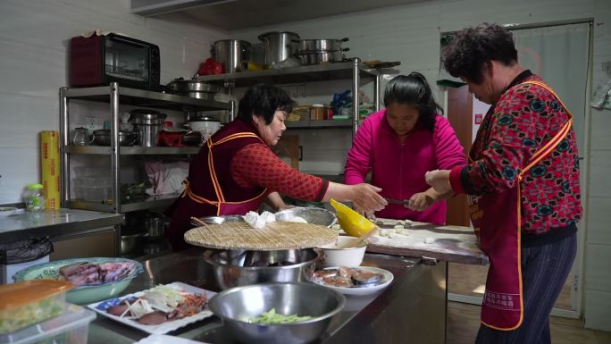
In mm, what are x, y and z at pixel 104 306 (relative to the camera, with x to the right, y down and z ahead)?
(-500, 334, 1113)

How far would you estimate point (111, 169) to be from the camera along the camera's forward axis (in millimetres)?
3367

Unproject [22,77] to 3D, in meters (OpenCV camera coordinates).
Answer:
(-1.84, -0.62, 2.91)

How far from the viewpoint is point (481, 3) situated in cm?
353

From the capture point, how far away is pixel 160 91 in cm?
339

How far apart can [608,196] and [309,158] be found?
95.1 inches

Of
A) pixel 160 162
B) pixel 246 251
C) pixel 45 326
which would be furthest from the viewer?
pixel 160 162

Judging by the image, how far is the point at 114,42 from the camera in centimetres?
306

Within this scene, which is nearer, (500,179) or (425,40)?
(500,179)

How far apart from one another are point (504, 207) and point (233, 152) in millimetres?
1136

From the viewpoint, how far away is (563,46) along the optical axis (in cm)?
339

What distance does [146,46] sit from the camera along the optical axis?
325 cm

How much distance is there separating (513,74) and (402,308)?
942 millimetres

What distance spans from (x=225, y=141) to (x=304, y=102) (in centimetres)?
228

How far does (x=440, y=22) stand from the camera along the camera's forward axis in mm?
3684

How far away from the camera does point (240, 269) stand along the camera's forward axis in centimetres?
115

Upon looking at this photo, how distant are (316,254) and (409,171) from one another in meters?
1.29

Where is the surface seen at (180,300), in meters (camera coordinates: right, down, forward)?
(-0.31, 0.32, 1.12)

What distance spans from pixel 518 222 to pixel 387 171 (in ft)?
3.58

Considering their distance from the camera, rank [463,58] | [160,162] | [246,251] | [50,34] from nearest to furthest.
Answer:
[246,251], [463,58], [50,34], [160,162]

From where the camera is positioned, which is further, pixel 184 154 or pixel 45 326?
pixel 184 154

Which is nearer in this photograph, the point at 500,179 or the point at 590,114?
the point at 500,179

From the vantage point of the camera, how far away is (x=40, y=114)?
303 cm
